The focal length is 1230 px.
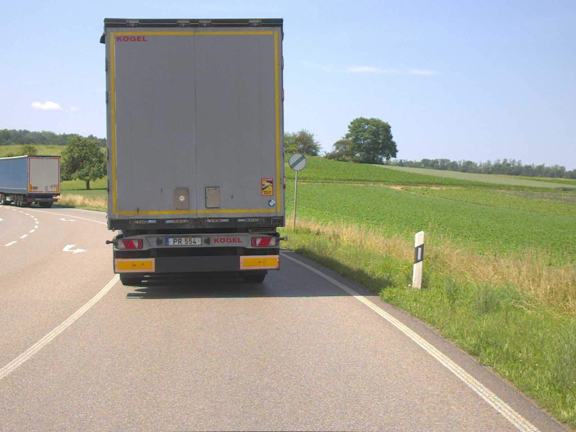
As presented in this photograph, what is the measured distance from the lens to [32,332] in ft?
44.4

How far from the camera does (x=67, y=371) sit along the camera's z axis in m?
10.6

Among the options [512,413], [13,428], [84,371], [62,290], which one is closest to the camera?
[13,428]

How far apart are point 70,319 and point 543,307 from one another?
5842 mm

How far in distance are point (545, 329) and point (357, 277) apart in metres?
8.95

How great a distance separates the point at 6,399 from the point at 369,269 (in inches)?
531

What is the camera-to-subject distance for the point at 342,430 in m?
8.11

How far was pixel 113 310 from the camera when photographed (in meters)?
16.0

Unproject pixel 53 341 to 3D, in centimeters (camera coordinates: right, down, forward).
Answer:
(-242, 129, 1265)

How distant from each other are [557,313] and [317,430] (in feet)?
24.2

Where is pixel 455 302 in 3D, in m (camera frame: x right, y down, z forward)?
(2.26, 1.16, 16.68)

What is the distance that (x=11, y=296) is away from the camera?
60.0 feet

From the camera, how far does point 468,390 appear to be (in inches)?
383

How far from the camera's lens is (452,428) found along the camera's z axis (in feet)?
26.8

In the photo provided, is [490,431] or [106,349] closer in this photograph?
[490,431]

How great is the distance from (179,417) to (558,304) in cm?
860

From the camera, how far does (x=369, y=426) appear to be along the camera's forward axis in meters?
8.20

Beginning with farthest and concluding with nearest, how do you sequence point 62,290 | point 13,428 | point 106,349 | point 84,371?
point 62,290, point 106,349, point 84,371, point 13,428

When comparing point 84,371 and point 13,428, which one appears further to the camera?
point 84,371

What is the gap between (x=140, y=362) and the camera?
11284 mm

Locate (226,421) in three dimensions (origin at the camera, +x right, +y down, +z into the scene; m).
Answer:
(-0.42, 1.38, 8.32)

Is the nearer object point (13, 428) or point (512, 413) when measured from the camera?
point (13, 428)

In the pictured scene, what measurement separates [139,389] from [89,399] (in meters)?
0.56
